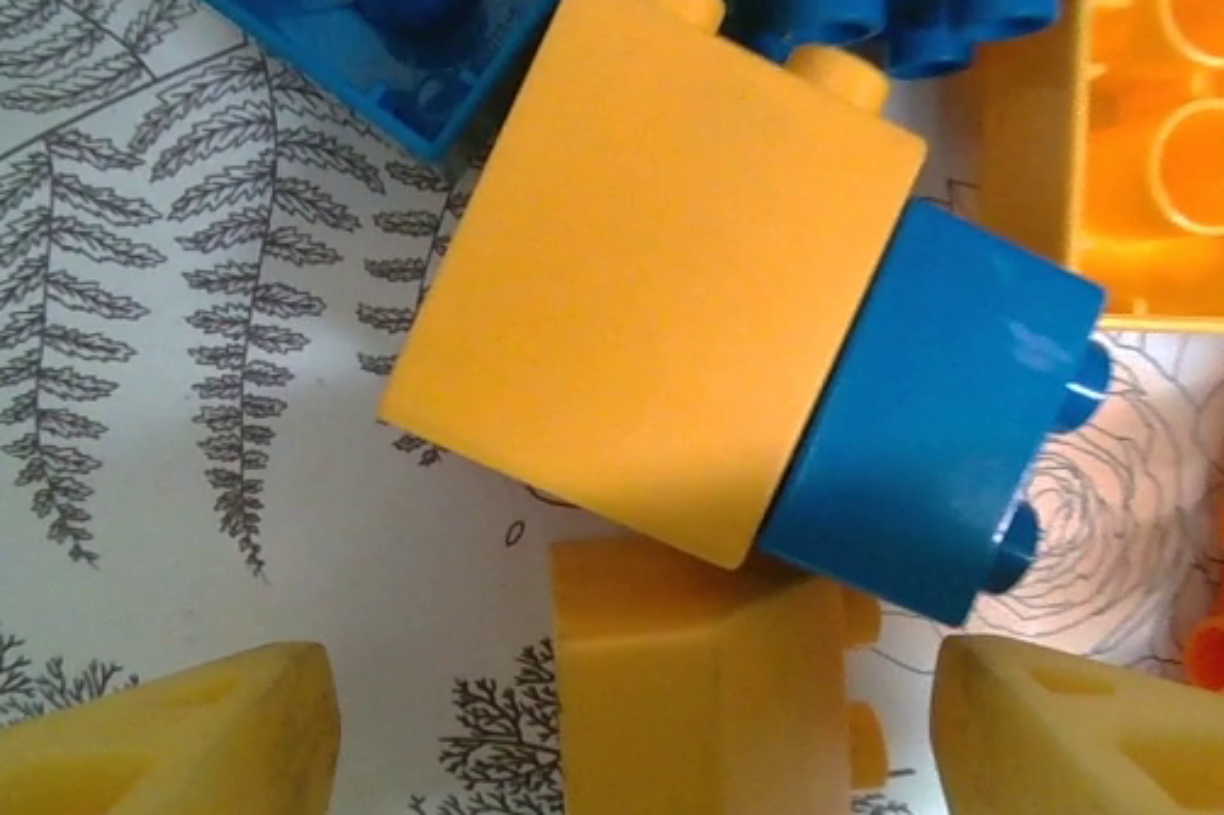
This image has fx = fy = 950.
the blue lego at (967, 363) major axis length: 3 cm.
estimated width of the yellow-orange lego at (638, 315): 3 cm.
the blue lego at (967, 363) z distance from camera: 8 cm.
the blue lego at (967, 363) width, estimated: 2 cm.
